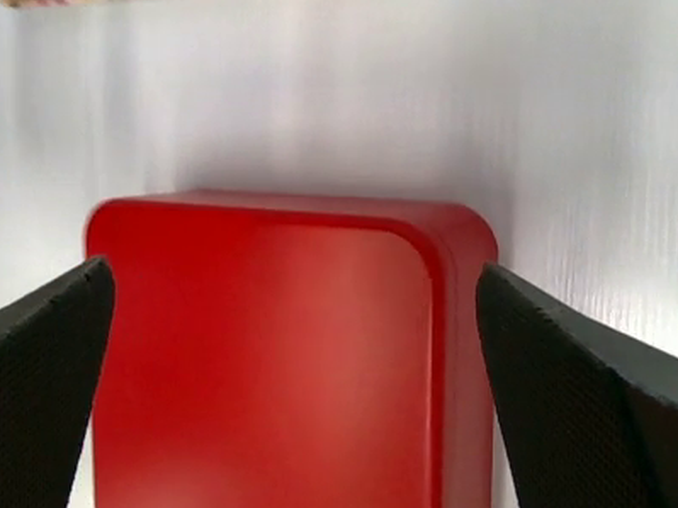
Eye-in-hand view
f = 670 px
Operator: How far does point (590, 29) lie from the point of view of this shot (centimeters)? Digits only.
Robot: 25.2
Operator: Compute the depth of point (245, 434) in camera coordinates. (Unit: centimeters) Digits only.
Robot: 27.8
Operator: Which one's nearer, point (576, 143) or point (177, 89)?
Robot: point (576, 143)
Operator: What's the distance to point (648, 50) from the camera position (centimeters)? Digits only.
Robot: 24.3
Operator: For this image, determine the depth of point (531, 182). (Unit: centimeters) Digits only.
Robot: 27.2
